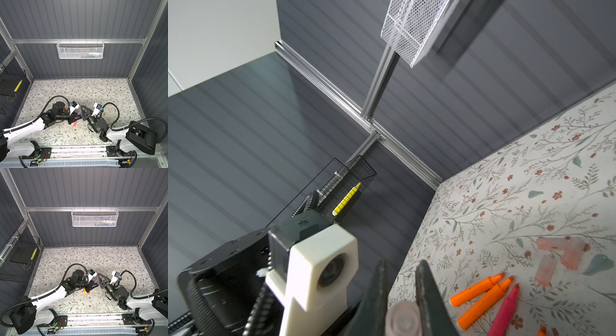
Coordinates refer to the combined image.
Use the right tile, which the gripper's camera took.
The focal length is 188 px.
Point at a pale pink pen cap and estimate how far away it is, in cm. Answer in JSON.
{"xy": [402, 320], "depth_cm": 5.9}
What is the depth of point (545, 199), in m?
0.340
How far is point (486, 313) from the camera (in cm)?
30.0
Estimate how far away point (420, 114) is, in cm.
72.8
